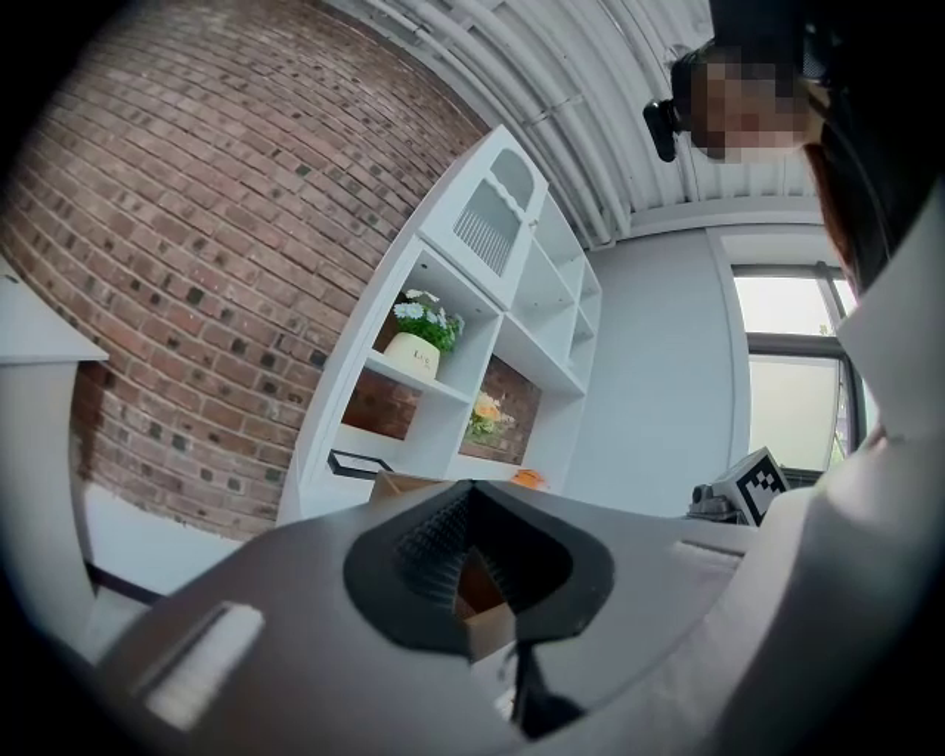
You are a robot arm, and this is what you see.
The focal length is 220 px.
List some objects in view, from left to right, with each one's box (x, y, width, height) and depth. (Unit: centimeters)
1. white shelf cabinet: [279, 127, 322, 397], 52.5 cm
2. white flower pot: [384, 332, 56, 49], 46.0 cm
3. orange flower bouquet: [465, 391, 49, 50], 60.1 cm
4. orange object: [512, 468, 36, 22], 95.5 cm

